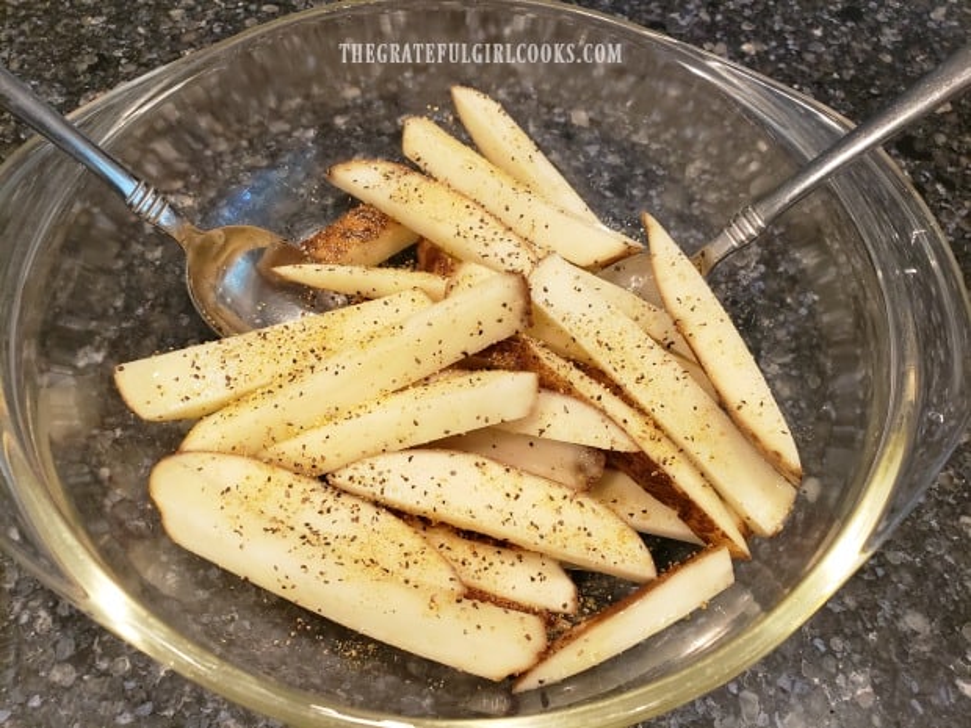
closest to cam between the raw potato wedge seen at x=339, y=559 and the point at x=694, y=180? The raw potato wedge seen at x=339, y=559 is closest.
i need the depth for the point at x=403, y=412 It's 13.7 in away.
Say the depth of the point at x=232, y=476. Approximately 13.4 in.
